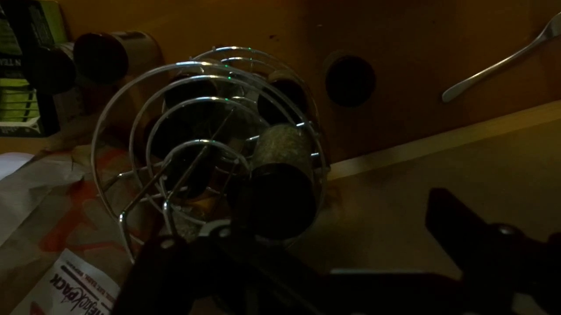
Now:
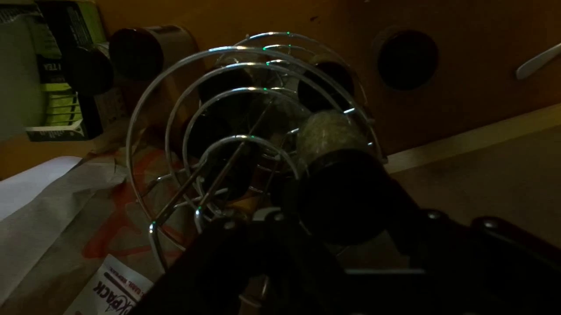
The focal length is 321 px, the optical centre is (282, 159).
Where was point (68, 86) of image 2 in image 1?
[25, 83]
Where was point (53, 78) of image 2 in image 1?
[8, 73]
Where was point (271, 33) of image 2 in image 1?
[234, 47]
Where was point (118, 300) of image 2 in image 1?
[74, 292]
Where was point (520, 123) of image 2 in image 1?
[444, 139]
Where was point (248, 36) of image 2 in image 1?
[214, 47]
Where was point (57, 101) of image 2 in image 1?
[11, 97]
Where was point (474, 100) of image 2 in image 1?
[409, 118]
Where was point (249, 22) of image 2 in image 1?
[212, 34]
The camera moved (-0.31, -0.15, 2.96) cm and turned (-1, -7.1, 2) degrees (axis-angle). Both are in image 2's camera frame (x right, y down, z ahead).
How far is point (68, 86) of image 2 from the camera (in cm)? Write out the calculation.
Match in image 1: (25, 83)
Lens distortion: small
Corrected for the turn = (25, 83) rotated by (1, 7.1, -2) degrees = (82, 91)
Disparity in x = 82 - 68 = 14 px
Pixels from centre = 82 - 282 = -200 px
Depth = (focal length * move right - pixels from centre * move ahead) / disparity = (321 * (-0.31) - (-200) * 2.96) / 14 = (-99.51 - (-592)) / 14 = 492.49 / 14 = 35.2 cm
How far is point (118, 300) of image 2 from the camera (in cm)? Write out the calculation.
Match in image 1: (74, 292)
Lens distortion: small
Corrected for the turn = (74, 292) rotated by (1, 7.1, -2) degrees = (132, 283)
Disparity in y = 283 - 300 = -17 px
Pixels from centre = 283 - 159 = 124 px
Depth = (focal length * move down - pixels from centre * move ahead) / disparity = (321 * (-0.15) - 124 * 2.96) / (-17) = (-48.15 - 367.04) / (-17) = -415.19 / (-17) = 24.4 cm
